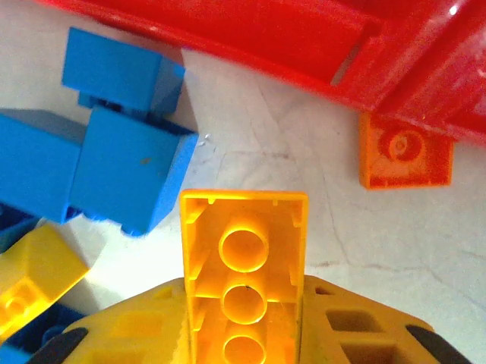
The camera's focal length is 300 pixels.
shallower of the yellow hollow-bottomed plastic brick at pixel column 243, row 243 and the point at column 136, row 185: The yellow hollow-bottomed plastic brick at pixel column 243, row 243
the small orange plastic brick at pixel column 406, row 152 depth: 11.7 cm
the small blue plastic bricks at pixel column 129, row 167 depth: 10.3 cm
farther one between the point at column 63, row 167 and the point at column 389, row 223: The point at column 389, row 223
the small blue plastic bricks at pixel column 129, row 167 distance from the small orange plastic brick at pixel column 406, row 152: 10.5 cm
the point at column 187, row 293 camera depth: 7.6 cm
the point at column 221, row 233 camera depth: 8.8 cm
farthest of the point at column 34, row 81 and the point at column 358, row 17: The point at column 34, row 81
